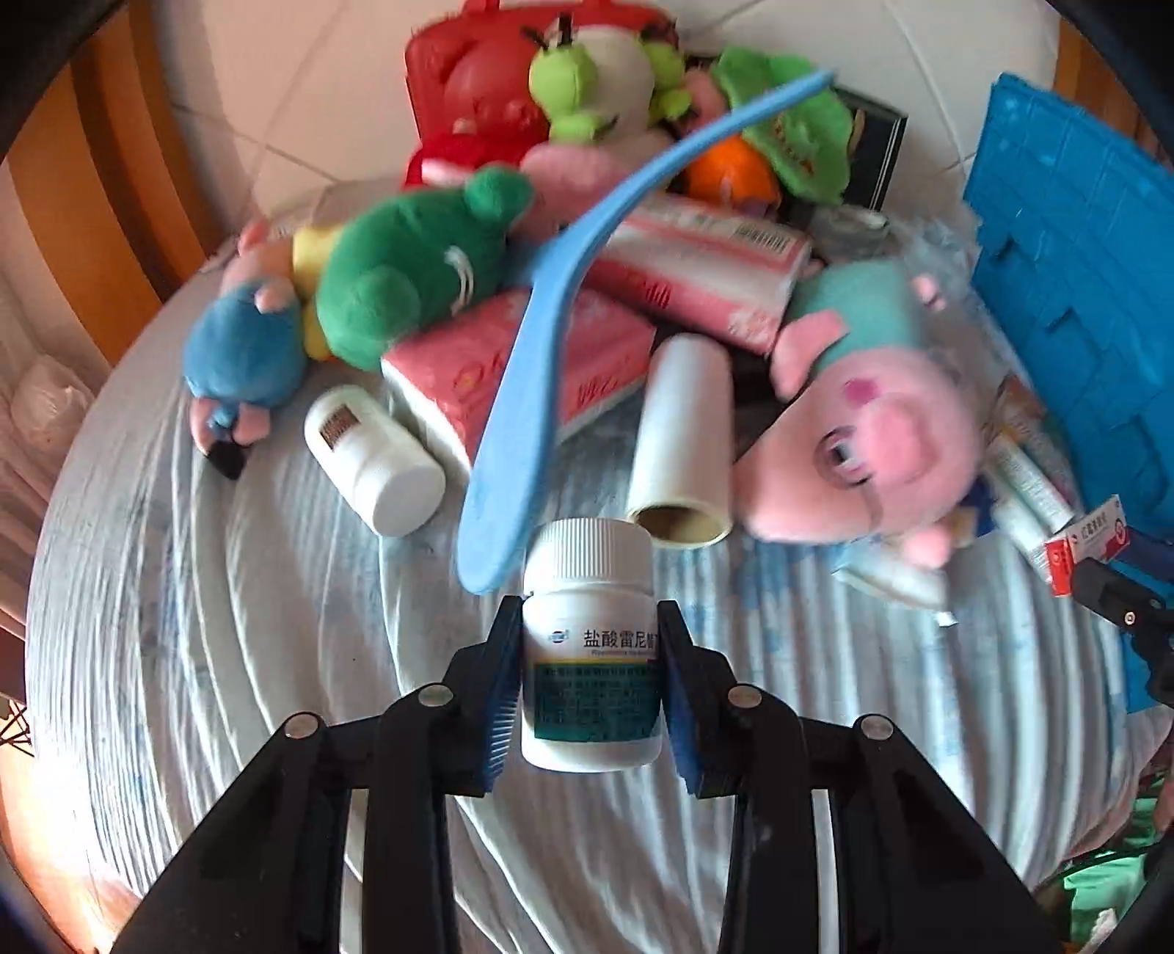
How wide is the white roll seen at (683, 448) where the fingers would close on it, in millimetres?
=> About 44 millimetres
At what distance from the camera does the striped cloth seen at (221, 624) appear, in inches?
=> About 6.9 inches
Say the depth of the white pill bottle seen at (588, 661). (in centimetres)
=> About 9.6 centimetres
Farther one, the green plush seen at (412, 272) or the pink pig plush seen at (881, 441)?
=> The green plush
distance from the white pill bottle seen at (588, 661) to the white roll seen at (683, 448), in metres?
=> About 0.114 metres
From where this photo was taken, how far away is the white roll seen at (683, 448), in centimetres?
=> About 18.5 centimetres
